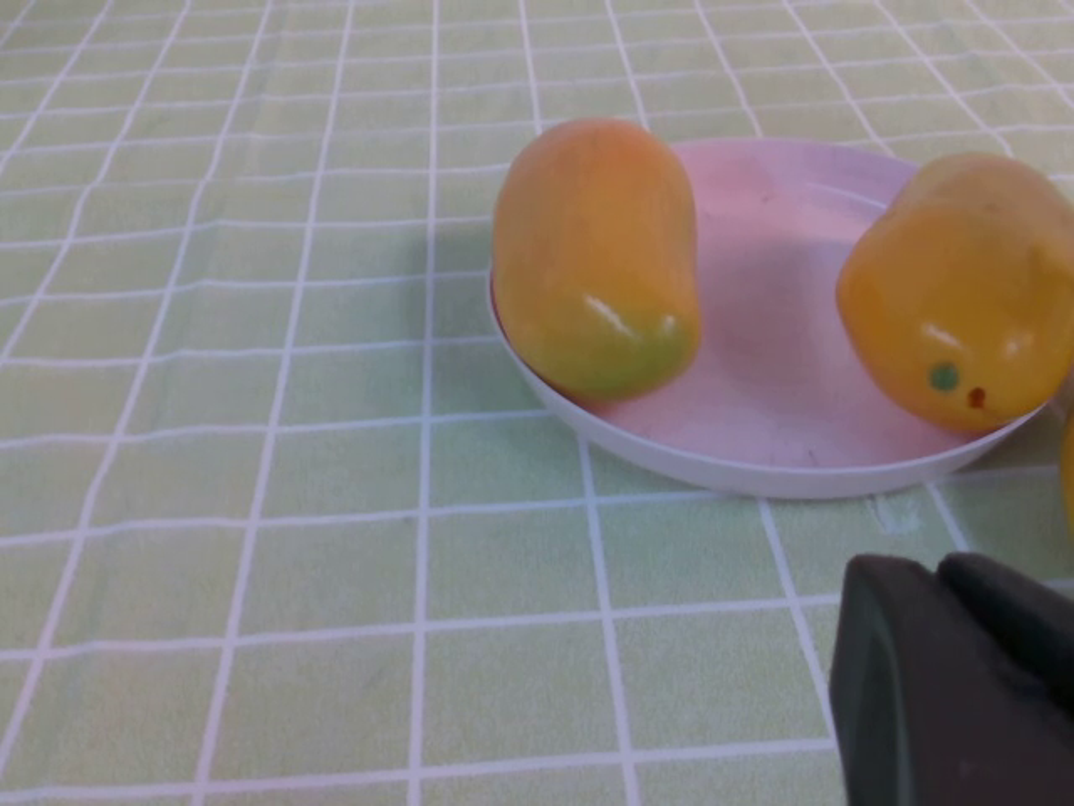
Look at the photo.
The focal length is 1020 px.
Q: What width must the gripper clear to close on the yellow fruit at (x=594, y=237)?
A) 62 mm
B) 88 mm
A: A
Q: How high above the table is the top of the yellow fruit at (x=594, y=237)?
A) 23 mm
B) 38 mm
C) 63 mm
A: C
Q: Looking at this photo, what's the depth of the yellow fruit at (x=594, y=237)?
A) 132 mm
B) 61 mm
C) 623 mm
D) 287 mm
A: D
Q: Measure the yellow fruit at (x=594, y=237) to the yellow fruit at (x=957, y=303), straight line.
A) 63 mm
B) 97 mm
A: B
